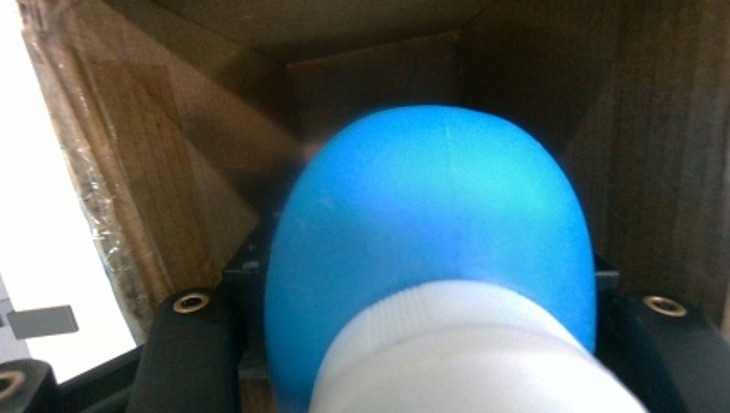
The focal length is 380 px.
how far away is the rounded blue bottle seen at <429, 215> from the camera in this shot
[centimetres] Just the number. Answer 'N/A' if you can't see it.

6.5

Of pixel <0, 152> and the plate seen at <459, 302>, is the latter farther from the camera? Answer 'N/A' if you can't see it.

N/A

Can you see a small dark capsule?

No.

Give the pixel coordinates of the white ribbed cap. Answer 'N/A' if you can't see it.

<465, 360>

